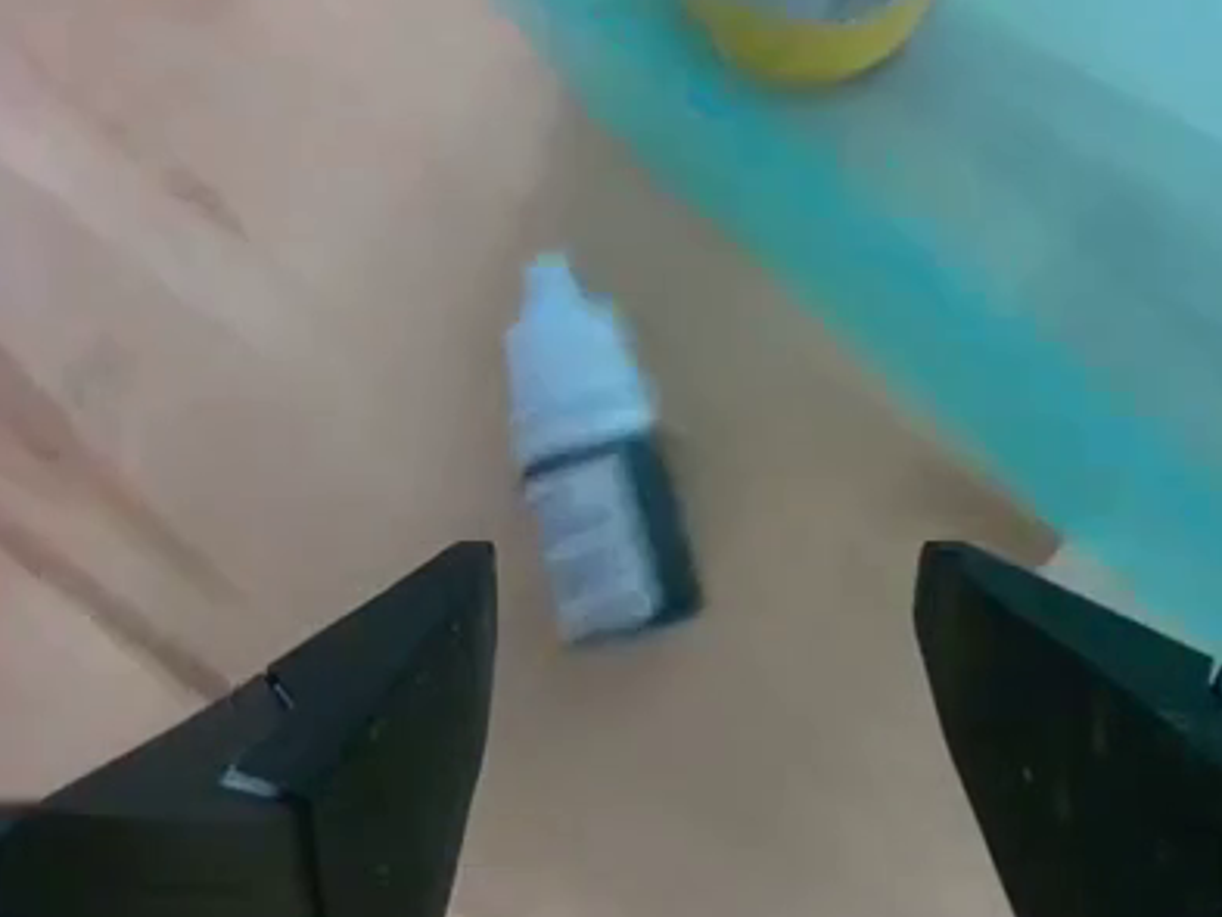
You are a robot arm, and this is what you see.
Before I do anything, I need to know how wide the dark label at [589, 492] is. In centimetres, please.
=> My estimate is 1.3 cm.
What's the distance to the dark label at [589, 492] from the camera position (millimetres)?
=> It's 121 mm away.
